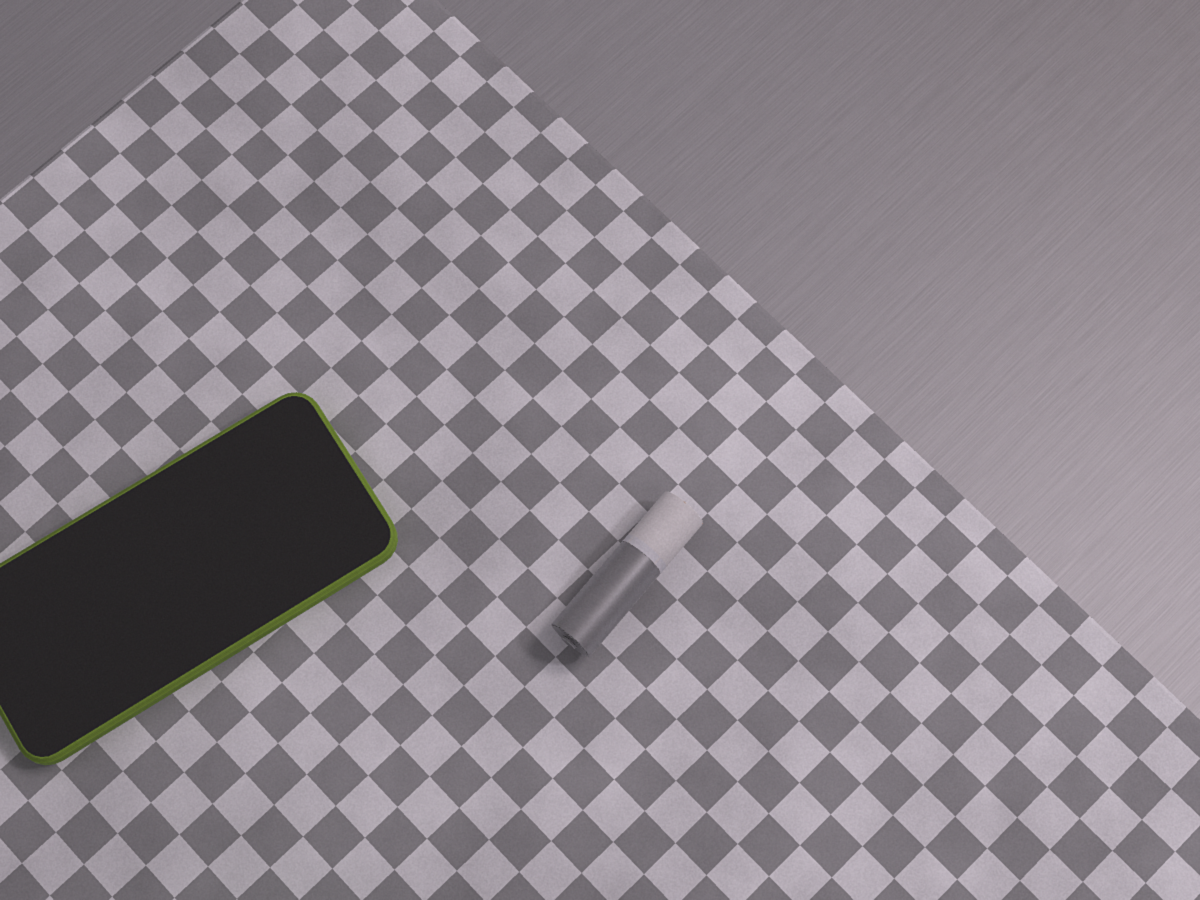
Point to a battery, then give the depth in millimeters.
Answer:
[627,574], 740 millimeters

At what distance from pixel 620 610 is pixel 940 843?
140 millimetres

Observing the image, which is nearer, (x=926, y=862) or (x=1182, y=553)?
(x=926, y=862)

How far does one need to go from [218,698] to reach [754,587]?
199 mm

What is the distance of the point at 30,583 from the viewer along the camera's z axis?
0.752 m

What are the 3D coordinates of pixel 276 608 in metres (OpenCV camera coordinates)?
(-0.117, 0.058, 0.748)

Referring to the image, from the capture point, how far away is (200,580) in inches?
29.58

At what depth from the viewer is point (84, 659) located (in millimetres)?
743

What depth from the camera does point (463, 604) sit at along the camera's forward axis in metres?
0.756

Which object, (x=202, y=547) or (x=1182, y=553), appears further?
(x=1182, y=553)

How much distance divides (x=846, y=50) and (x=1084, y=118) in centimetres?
20.4

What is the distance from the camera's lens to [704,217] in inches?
66.03

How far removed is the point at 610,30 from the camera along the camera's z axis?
172.8 cm

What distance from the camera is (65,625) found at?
0.747 metres

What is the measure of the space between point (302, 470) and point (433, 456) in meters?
0.049

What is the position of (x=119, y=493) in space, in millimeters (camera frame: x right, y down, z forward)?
(-178, 16, 762)

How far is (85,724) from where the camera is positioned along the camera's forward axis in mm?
736
